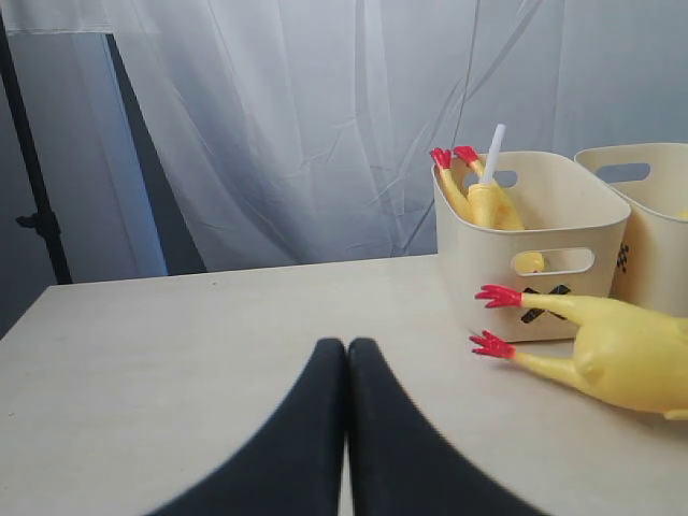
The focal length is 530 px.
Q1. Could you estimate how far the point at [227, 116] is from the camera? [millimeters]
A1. 880

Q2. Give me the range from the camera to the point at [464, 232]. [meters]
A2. 0.549

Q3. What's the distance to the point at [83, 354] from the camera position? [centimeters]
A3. 62.7

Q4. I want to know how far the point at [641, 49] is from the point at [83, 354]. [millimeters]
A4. 872

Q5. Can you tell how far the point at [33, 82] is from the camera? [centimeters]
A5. 95.5

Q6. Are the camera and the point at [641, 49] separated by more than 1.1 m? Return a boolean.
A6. false

